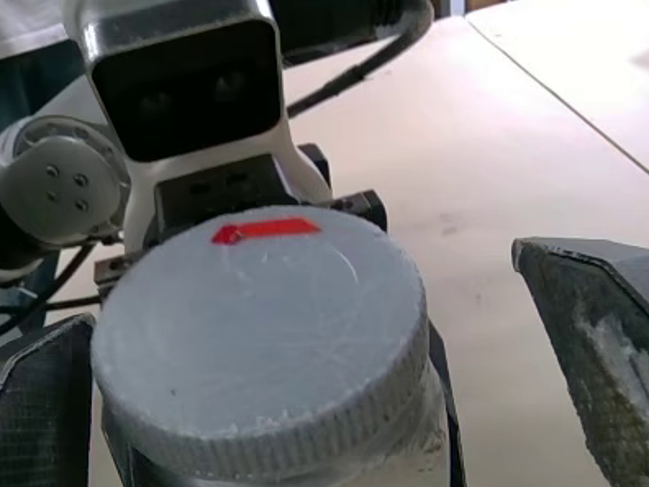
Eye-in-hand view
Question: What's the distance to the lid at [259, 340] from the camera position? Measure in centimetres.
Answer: 8.3 cm.

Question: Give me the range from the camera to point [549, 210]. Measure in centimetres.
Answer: 39.5 cm.

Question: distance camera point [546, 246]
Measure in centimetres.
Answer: 9.4 cm.

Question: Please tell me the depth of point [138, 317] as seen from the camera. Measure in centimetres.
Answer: 9.0 cm.

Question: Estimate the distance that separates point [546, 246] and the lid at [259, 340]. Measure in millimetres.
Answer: 42 mm.

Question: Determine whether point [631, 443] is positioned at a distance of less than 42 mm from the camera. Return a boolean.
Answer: False

